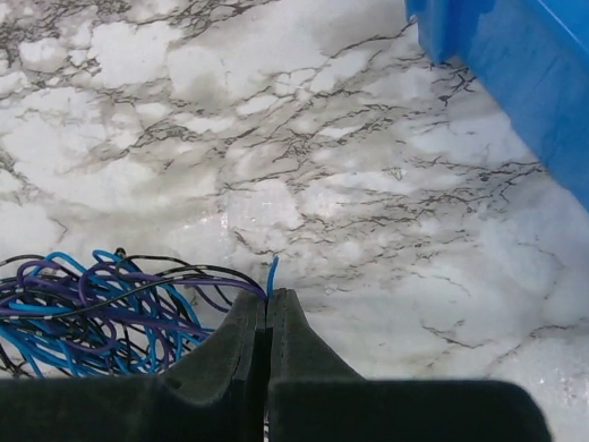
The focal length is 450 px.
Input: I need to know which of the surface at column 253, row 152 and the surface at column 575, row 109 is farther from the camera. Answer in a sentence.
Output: Looking at the surface at column 253, row 152 and the surface at column 575, row 109, the one further back is the surface at column 253, row 152.
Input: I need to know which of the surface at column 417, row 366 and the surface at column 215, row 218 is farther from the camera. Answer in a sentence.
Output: Looking at the surface at column 417, row 366 and the surface at column 215, row 218, the one further back is the surface at column 215, row 218.
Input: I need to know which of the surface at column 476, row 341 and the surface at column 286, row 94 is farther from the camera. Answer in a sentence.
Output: Looking at the surface at column 476, row 341 and the surface at column 286, row 94, the one further back is the surface at column 286, row 94.
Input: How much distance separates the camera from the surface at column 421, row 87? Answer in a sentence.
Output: The distance from the camera to the surface at column 421, row 87 is 9 in.
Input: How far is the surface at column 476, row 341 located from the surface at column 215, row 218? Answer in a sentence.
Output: In the real scene, the surface at column 476, row 341 and the surface at column 215, row 218 are separated by 6 in, point to point.
